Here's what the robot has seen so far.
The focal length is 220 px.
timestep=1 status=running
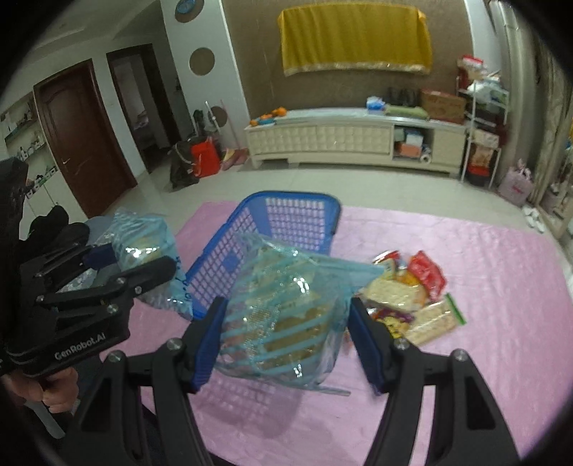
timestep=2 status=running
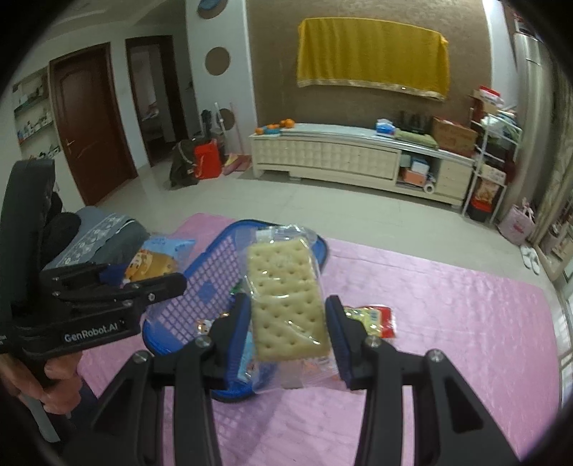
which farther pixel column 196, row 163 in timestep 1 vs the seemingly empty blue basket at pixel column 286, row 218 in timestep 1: Pixel column 196, row 163 in timestep 1
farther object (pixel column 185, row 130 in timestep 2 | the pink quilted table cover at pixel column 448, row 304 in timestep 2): Pixel column 185, row 130 in timestep 2
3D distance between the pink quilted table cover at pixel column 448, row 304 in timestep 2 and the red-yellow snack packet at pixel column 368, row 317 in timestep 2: 7.2 inches
